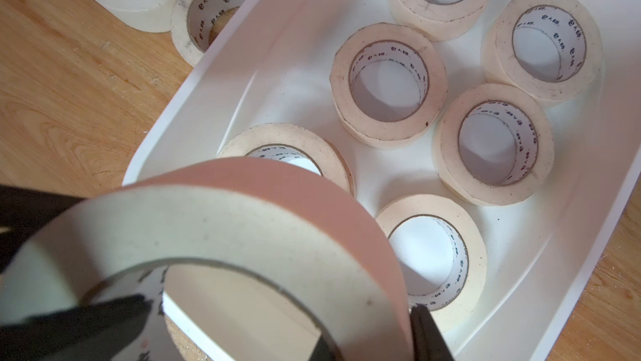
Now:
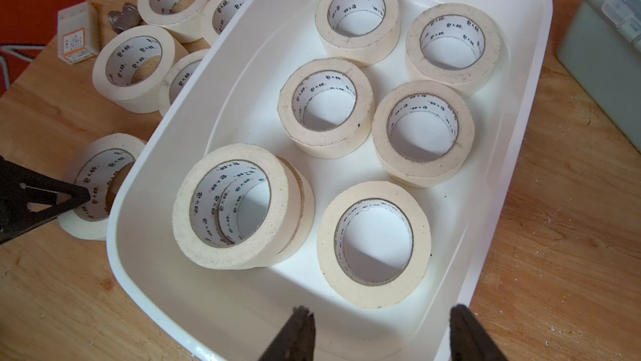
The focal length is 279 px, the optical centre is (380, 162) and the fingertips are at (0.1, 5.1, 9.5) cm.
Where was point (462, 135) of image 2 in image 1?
[539, 163]
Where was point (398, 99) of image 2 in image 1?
[475, 102]
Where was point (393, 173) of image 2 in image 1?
[453, 187]
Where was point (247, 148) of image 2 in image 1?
[300, 132]
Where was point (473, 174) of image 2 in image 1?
[540, 208]
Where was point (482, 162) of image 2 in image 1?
[552, 197]
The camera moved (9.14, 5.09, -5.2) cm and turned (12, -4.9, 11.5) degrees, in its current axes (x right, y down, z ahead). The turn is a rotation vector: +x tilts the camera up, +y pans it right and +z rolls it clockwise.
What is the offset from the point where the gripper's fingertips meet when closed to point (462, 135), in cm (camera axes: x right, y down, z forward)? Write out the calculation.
In image 1: (539, 163)
Lens distortion: small
Corrected for the turn = (539, 163) rotated by (-12, 4.9, -11.5) degrees = (577, 187)
Parallax in x = 577 - 462 = 115 px
Pixels from centre = 577 - 380 = 197 px
Depth = (focal length · move right - pixels from centre · move ahead) / parallax = (279 · 9.14 - 197 · (-5.2)) / 115 = (2550.06 - (-1024.4)) / 115 = 3574.46 / 115 = 31.1 cm
Right of the camera ≈ 9.1 cm
Down from the camera ≈ -2.8 cm
Offset = (right, down, depth) - fingertips = (9.1, -2.8, 31.1) - (0.1, 5.1, 9.5) = (9.0, -7.9, 21.6) cm
Between the fingers? no
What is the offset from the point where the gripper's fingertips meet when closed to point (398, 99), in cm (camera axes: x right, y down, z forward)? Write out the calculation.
In image 1: (475, 102)
Lens distortion: small
Corrected for the turn = (475, 102) rotated by (-12, 4.9, -11.5) degrees = (491, 140)
Parallax in x = 491 - 398 = 93 px
Pixels from centre = 491 - 380 = 111 px
Depth = (focal length · move right - pixels from centre · move ahead) / parallax = (279 · 9.14 - 111 · (-5.2)) / 93 = (2550.06 - (-577.2)) / 93 = 3127.26 / 93 = 33.6 cm
Right of the camera ≈ 2.2 cm
Down from the camera ≈ -7.1 cm
Offset = (right, down, depth) - fingertips = (2.2, -7.1, 33.6) - (0.1, 5.1, 9.5) = (2.1, -12.2, 24.1) cm
Between the fingers? no
